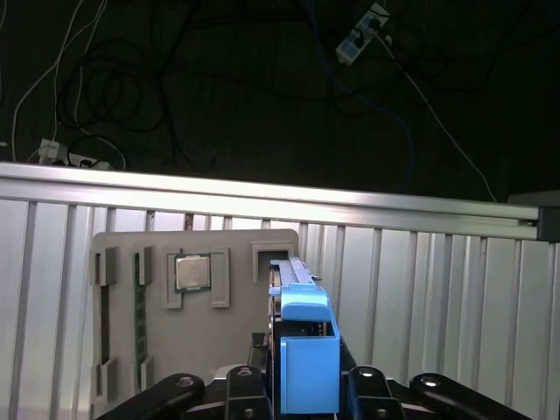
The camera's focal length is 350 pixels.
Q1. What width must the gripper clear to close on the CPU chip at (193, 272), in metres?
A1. About 0.033 metres.

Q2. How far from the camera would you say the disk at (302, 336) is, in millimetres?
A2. I'd estimate 131 millimetres.

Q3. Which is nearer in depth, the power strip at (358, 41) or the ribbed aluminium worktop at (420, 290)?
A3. The closer one is the ribbed aluminium worktop.

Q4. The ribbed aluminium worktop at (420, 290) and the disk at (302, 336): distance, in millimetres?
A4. Around 283 millimetres, point to point.

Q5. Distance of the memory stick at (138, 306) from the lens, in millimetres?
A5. It's 330 millimetres away.

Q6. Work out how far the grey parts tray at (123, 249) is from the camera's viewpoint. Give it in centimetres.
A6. Its depth is about 34.4 centimetres.

